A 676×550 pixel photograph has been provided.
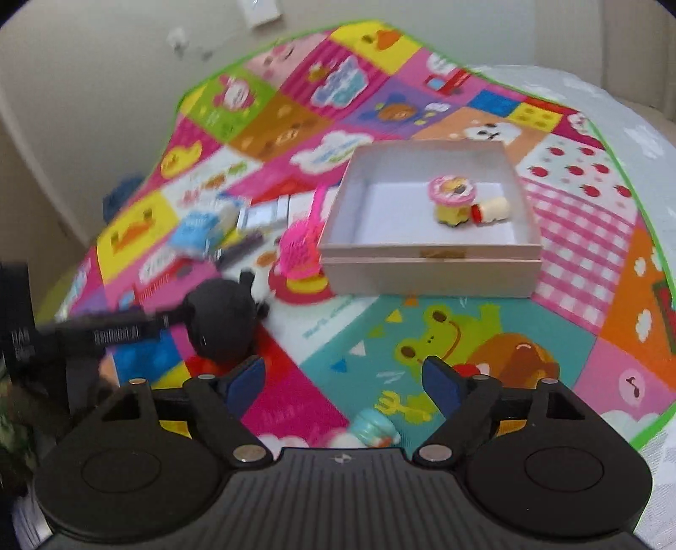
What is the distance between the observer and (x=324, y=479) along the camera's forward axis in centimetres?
5.0

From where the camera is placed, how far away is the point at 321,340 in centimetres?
28.9

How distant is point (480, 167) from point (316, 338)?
301 millimetres

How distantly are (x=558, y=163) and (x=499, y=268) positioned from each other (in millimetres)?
301

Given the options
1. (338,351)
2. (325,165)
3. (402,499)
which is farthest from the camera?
(325,165)

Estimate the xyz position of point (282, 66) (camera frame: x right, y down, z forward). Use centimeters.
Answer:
(-15.6, -54.8, 64.2)

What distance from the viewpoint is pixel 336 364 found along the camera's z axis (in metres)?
0.269

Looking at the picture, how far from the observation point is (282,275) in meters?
0.359

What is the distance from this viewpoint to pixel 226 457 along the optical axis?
0.054m

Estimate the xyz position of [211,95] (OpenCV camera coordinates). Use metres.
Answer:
(-0.360, -0.509, 0.683)

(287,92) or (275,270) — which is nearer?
(275,270)

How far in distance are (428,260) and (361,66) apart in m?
0.635

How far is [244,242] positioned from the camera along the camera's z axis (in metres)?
0.399

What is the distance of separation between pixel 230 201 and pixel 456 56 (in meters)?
1.115

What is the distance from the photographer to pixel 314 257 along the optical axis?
0.338 m

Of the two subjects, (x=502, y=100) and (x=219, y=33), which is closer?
(x=502, y=100)

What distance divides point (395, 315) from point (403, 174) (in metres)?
0.219

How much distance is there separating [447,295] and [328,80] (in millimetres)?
636

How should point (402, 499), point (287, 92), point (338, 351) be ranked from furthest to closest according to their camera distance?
point (287, 92)
point (338, 351)
point (402, 499)

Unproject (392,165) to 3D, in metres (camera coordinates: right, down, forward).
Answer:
(0.065, -0.161, 0.403)

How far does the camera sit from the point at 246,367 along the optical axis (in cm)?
10.9

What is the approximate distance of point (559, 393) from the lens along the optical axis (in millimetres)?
73
